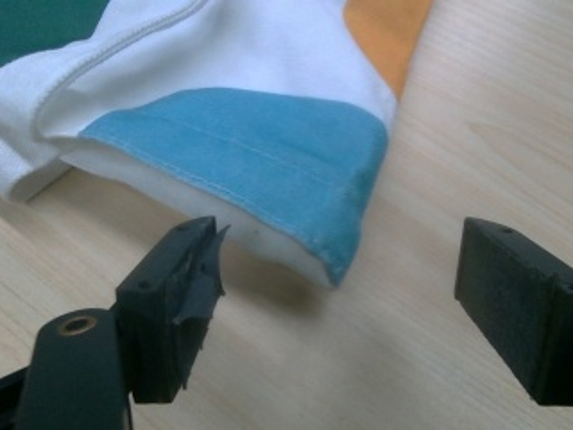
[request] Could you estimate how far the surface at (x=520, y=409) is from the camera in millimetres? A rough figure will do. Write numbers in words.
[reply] one hundred twenty-four millimetres
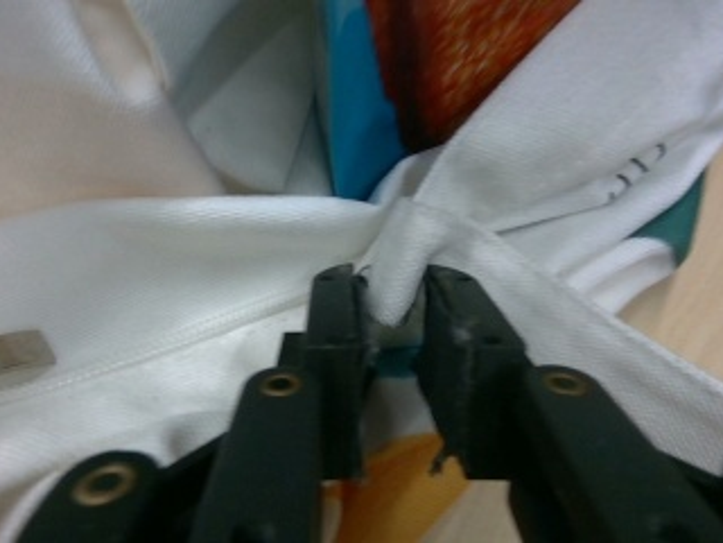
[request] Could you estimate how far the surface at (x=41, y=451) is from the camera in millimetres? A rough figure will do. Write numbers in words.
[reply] ninety-six millimetres
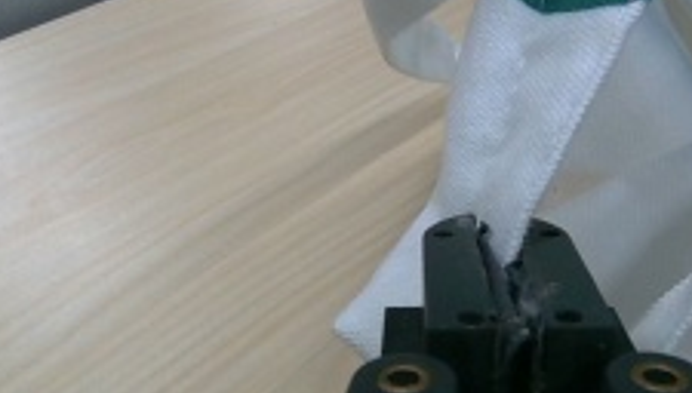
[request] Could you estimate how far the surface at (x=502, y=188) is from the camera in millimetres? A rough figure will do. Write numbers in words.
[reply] one hundred eleven millimetres
